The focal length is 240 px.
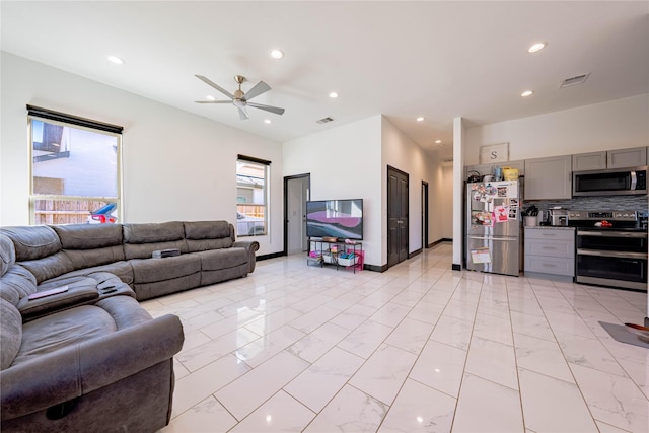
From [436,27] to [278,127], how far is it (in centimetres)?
344

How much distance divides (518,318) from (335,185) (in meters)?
3.65

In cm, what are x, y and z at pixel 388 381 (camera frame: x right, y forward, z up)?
(43, 159, -111)

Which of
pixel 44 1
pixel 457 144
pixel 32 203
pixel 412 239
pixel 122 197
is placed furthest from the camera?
pixel 412 239

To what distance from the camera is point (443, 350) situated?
194 centimetres

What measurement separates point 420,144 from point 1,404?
714 cm

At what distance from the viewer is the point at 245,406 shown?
1.40m

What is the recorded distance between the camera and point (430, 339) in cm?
211

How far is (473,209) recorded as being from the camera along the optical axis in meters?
4.38

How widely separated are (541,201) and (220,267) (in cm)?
578

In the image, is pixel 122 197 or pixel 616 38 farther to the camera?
pixel 122 197

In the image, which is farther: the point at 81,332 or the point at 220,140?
the point at 220,140

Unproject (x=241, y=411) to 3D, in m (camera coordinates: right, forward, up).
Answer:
(-0.48, 1.36, -1.12)

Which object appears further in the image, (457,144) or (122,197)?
(457,144)

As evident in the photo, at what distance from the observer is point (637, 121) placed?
12.1 ft

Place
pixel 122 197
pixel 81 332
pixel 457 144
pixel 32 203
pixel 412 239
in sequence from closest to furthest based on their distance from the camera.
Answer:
1. pixel 81 332
2. pixel 32 203
3. pixel 122 197
4. pixel 457 144
5. pixel 412 239

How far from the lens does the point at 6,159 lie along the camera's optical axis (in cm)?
282

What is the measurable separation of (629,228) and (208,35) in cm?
600

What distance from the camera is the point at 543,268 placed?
391 cm

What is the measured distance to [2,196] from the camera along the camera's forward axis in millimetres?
2812

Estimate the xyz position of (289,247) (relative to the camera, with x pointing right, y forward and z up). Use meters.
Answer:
(-0.95, 6.39, -0.85)

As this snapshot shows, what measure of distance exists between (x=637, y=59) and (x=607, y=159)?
1.48 m

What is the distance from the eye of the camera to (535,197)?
165 inches
